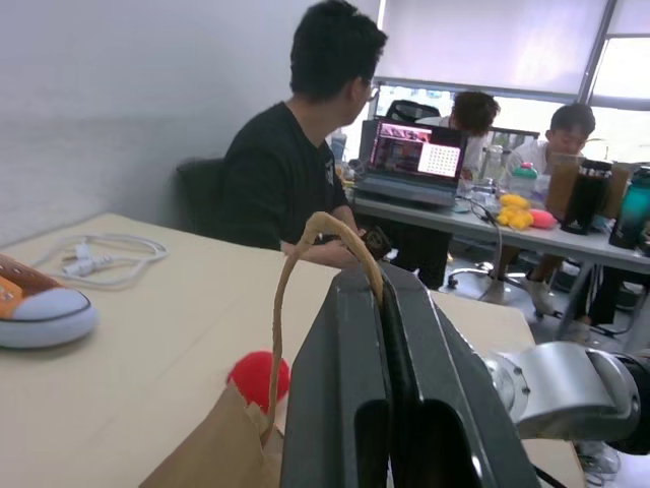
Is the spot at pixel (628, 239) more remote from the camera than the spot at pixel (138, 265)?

Yes

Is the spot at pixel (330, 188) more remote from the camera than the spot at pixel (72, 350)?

Yes

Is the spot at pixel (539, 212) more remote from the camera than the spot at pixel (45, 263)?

Yes

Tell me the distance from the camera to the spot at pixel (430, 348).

The spot at pixel (430, 348) is at a depth of 6.6 cm.

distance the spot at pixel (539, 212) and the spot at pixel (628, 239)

The direct distance between the spot at pixel (539, 212) and the spot at pixel (628, 239) works out to 22.5 cm.

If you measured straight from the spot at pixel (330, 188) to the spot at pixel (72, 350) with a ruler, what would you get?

The real-world distance between the spot at pixel (330, 188) and the spot at pixel (72, 350) is approximately 74.3 cm.

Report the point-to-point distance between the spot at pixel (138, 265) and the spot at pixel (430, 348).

Measured point to point, the spot at pixel (138, 265) and the spot at pixel (430, 348) are 65.4 cm apart.

